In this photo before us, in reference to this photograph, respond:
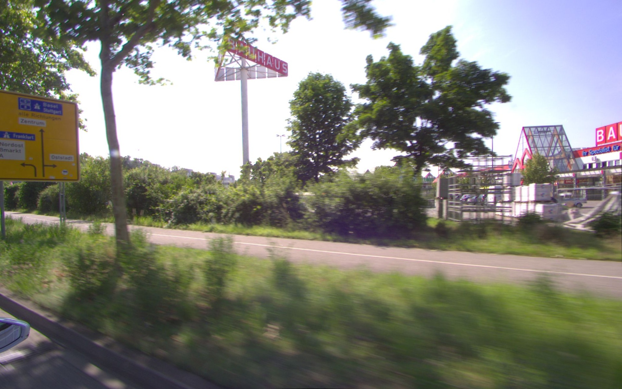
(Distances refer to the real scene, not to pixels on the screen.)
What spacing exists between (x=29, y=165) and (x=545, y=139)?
3228 inches

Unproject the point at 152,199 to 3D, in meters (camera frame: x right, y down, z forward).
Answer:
(-10.24, -0.08, 20.52)

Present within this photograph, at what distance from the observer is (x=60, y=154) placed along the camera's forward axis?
41.2ft

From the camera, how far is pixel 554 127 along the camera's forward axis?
65332mm

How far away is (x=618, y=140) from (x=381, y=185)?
6291cm

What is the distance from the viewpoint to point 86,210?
29.5 metres

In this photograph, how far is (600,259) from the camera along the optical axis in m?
7.21

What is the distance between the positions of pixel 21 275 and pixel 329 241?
7798 millimetres

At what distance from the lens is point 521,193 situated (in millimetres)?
22601

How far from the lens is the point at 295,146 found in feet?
68.5

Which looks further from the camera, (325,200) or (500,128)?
(500,128)

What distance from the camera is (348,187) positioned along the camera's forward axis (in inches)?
438

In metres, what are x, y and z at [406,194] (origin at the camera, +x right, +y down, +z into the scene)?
(3.17, -0.20, 10.64)

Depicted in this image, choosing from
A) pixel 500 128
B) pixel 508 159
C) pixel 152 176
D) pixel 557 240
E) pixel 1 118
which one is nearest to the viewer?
pixel 557 240

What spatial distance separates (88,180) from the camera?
82.2ft

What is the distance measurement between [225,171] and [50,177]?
15.3 metres

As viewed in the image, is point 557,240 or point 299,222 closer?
point 557,240

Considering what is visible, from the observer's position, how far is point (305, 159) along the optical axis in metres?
19.9

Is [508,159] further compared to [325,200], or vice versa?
[508,159]

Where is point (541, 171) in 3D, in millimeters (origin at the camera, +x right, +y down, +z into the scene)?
(28080, -3426, 38756)

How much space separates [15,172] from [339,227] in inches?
471

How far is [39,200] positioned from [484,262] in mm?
55574

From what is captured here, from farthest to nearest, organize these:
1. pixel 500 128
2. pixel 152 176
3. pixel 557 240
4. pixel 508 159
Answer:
pixel 152 176 > pixel 508 159 > pixel 500 128 > pixel 557 240
